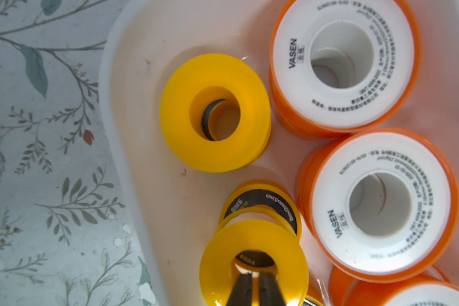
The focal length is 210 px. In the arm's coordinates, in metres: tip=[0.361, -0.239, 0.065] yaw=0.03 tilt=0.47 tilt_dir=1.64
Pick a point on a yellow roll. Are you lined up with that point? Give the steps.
Yellow roll: pixel (216, 77)
Going straight down, the gripper lands at: (262, 241)
Error right in the image ≈ -0.023 m
Error up in the image ≈ 0.093 m
Image right, in the arm's axes = (cos(yaw), sin(yaw)) = (cos(0.03), sin(0.03)) = (1.000, 0.030)
Image up, in the arm's axes = (-sin(yaw), cos(yaw)) = (-0.030, 1.000)
Move = error right * image right + error up * image up = -0.023 * (1.000, 0.030) + 0.093 * (-0.030, 1.000) = (-0.026, 0.092) m
New position = tip + move = (0.361, -0.239) + (-0.026, 0.092) = (0.335, -0.147) m
Distance to move = sqrt((-0.026)^2 + 0.092^2) = 0.096 m
Lined up (within 0.02 m)? 0.096 >= 0.02, so no
